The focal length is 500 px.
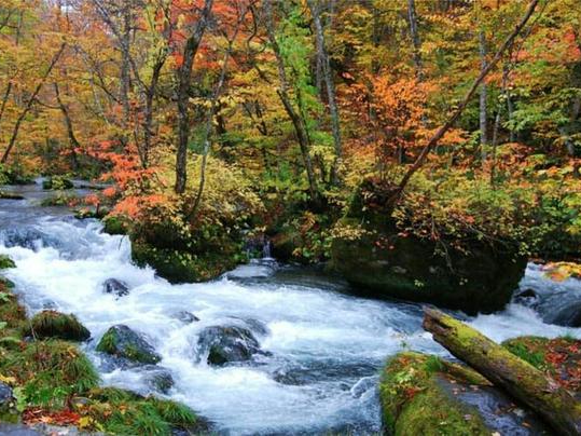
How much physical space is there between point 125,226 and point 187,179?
2.41 metres

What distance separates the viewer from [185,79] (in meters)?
11.2

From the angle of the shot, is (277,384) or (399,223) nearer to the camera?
(277,384)

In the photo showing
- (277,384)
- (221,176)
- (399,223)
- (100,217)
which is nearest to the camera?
(277,384)

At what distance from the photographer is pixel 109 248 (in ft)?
43.3

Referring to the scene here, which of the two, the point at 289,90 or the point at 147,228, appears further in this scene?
the point at 289,90

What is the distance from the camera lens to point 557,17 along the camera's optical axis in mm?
16434

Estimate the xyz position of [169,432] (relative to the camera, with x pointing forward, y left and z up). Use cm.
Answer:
(572, 139, -247)

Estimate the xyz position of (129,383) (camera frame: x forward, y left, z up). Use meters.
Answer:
(6.77, 2.20, -2.26)

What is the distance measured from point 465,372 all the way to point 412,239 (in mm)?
5196

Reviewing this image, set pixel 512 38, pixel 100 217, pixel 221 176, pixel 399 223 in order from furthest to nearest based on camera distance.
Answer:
pixel 100 217 > pixel 221 176 > pixel 399 223 > pixel 512 38

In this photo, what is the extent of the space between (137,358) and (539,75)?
14545mm

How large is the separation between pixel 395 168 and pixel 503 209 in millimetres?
2661

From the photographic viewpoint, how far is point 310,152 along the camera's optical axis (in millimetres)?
13945

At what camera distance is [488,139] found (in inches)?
831

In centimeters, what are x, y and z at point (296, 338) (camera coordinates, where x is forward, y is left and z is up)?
(894, -11, -215)

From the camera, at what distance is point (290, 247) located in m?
14.4

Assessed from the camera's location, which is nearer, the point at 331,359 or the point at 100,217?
the point at 331,359

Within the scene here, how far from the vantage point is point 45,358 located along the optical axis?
6332 mm

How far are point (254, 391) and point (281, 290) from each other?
4.49 metres

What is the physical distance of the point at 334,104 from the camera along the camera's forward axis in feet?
50.4

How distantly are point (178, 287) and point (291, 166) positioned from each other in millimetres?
6558

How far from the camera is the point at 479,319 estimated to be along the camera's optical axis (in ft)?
35.7
